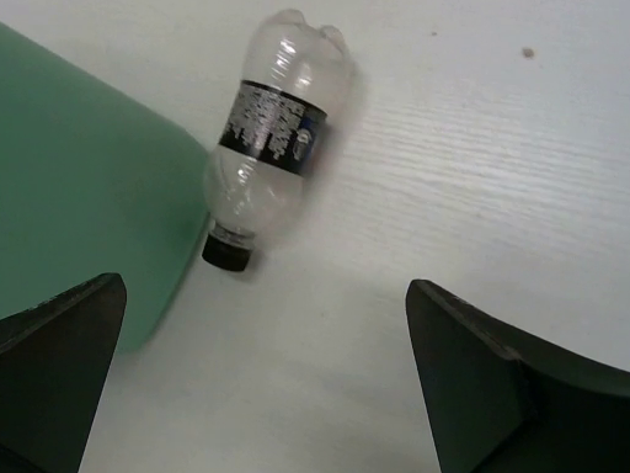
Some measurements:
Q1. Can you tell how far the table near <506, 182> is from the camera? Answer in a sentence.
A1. The estimated depth of the table near <506, 182> from the camera is 28.4 cm.

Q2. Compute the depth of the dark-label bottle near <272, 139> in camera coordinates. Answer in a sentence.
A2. The dark-label bottle near <272, 139> lies at roughly 27.4 cm from the camera.

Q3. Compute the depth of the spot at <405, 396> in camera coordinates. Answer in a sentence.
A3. The spot at <405, 396> lies at roughly 29.1 cm from the camera.

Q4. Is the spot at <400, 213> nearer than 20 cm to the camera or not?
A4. no

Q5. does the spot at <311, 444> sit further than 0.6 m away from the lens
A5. no

